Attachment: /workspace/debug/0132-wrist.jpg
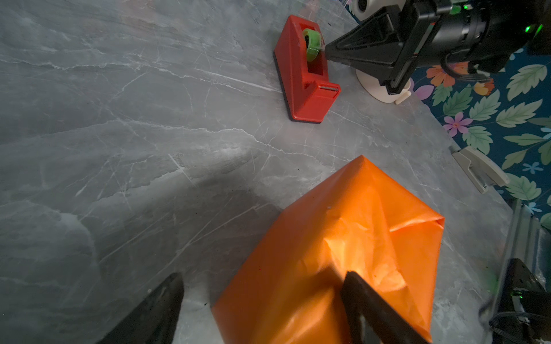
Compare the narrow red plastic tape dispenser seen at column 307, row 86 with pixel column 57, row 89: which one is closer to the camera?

pixel column 57, row 89

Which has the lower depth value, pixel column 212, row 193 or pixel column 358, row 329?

pixel column 358, row 329

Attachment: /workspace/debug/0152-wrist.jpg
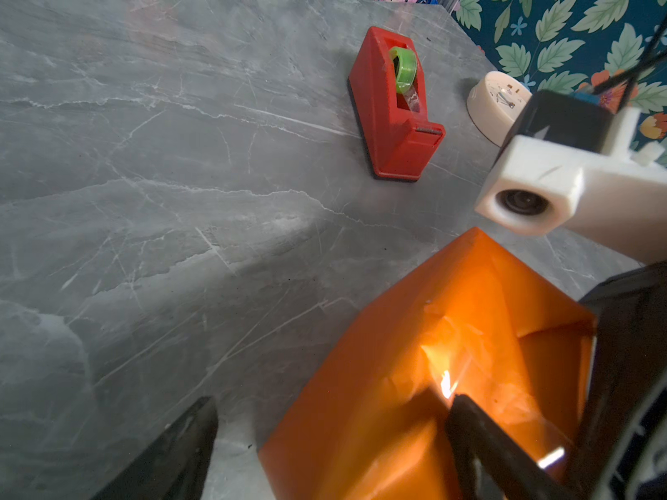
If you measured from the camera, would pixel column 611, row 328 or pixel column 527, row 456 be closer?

pixel column 527, row 456

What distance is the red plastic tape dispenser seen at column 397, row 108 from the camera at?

29.2 cm

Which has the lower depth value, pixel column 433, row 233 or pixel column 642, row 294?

pixel column 642, row 294

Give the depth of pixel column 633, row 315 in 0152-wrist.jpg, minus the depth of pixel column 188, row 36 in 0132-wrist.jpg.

-19.4 cm

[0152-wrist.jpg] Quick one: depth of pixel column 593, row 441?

9.5 cm

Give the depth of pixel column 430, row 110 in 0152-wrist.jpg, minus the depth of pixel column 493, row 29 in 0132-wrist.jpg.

21.8 cm

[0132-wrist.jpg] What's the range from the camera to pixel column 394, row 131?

41.5 cm

